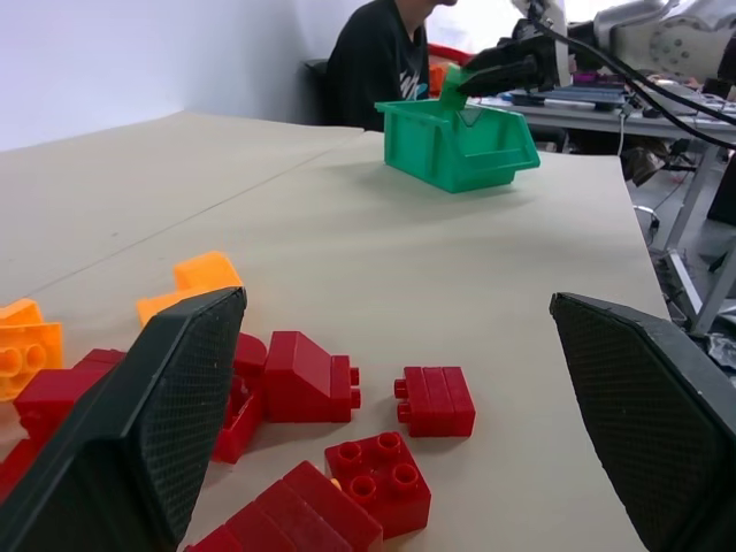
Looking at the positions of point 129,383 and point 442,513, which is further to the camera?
point 442,513

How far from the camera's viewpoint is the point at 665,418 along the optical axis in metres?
0.065

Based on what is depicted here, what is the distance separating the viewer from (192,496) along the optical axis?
72 millimetres

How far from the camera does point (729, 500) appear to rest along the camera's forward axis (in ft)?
0.186

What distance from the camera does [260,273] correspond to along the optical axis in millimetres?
326

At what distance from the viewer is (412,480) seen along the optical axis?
154 mm

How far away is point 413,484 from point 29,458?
0.479 ft

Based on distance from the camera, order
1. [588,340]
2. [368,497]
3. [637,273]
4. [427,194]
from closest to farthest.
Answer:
[588,340] < [368,497] < [637,273] < [427,194]

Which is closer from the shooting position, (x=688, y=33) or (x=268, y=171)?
(x=688, y=33)

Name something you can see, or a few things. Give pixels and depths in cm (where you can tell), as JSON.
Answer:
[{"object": "person", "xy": [380, 59]}, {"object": "red bricks", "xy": [437, 400], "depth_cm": 19.8}, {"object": "block", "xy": [454, 86], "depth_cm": 51.6}]

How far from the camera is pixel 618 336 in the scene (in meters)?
0.078

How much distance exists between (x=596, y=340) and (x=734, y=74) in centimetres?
42.0

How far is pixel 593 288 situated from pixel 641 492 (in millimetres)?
284

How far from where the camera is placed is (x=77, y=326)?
0.261 meters

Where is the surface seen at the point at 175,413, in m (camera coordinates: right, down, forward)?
(-0.028, 0.020, 0.066)

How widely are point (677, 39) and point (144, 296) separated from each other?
0.468m

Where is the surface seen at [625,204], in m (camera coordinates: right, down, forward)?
(0.279, -0.080, 0.486)

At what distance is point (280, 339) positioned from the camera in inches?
8.22
